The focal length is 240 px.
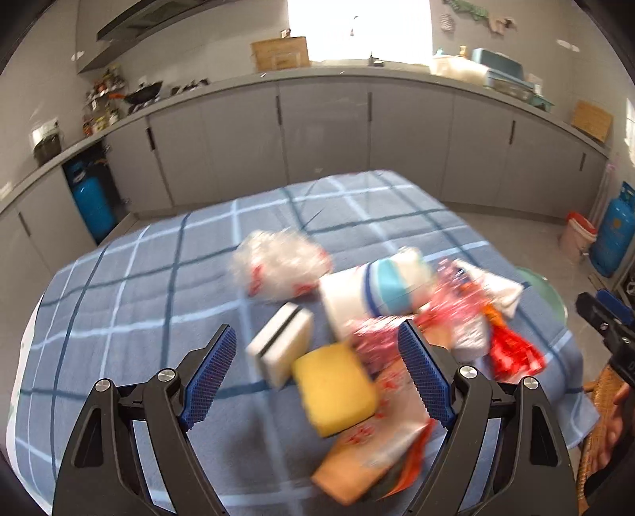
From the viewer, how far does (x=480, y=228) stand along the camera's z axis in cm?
115.9

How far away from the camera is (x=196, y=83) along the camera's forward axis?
3.601 feet

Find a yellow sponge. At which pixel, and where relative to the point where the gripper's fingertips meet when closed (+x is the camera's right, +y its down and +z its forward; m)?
(335, 387), offset (0.016, 0.060, 0.035)

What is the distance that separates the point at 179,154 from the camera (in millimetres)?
1180

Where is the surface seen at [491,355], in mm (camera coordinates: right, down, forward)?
(173, 93, 181)

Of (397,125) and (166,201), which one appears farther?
(166,201)

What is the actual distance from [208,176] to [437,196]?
51.99 inches

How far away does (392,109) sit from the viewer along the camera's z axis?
3.128 feet

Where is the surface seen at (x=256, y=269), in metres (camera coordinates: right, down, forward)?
(-0.060, 0.010, 0.250)

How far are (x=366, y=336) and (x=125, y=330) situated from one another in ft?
0.986

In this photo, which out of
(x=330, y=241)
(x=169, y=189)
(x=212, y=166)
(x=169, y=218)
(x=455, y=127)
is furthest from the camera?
(x=169, y=218)

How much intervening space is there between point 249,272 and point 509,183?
1566 millimetres

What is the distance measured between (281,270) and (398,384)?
0.509ft

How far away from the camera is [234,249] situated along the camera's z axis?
1.134ft

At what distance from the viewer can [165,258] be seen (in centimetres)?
34.6

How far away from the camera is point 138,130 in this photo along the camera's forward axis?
1046mm

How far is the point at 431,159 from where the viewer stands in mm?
1092

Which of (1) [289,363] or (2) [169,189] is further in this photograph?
(2) [169,189]
